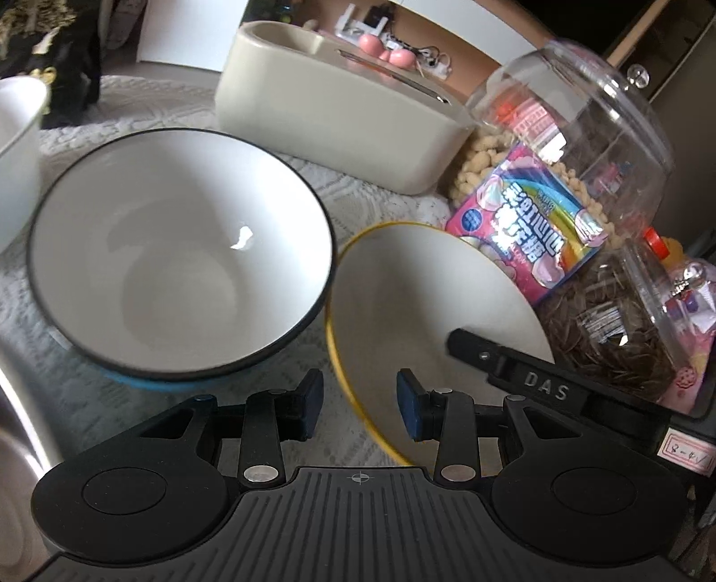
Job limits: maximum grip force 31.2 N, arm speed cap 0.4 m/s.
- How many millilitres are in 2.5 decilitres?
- 250 millilitres
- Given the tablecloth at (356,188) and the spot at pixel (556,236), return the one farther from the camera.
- Between the tablecloth at (356,188) and the spot at pixel (556,236), the greater distance from the camera belongs to the tablecloth at (356,188).
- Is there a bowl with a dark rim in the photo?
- Yes, a white bowl with a dark rim is on the left side of the table.
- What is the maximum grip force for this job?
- 31.2 N
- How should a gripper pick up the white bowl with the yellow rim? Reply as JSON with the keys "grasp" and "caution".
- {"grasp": "Pinch the rim with one finger inside the bowl and one outside", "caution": "Grip gently and keep clear of the neighbouring bowl and the packets"}
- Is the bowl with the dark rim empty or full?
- It is empty.
